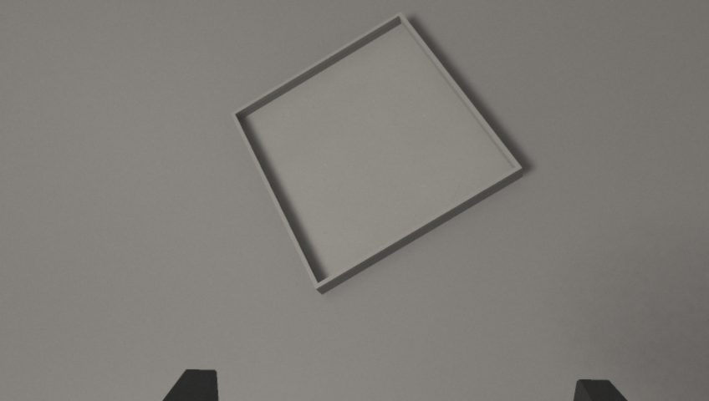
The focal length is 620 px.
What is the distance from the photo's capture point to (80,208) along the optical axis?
1.327 ft

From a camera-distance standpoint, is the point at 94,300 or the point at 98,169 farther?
the point at 98,169

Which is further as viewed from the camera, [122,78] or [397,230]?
[122,78]

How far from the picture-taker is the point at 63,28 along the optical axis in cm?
48.8

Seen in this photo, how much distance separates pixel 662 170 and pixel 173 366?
27.6 centimetres

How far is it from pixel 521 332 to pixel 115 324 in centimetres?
22.8

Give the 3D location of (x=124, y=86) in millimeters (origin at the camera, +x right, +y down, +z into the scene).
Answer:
(-165, -82, 441)

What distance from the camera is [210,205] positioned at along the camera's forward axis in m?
0.377

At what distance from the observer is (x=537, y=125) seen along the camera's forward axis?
1.112 feet

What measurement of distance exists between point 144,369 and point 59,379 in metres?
0.055

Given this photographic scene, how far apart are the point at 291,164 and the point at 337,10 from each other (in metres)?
0.119

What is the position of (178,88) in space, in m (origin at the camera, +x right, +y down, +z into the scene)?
(-0.121, -0.078, 0.426)

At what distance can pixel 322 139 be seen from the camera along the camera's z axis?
1.216ft

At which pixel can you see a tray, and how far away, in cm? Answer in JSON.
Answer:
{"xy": [371, 151], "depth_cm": 35.8}

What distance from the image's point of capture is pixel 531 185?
32.5 centimetres

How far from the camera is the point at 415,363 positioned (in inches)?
11.93

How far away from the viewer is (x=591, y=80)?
0.341 m

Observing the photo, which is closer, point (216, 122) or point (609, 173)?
point (609, 173)
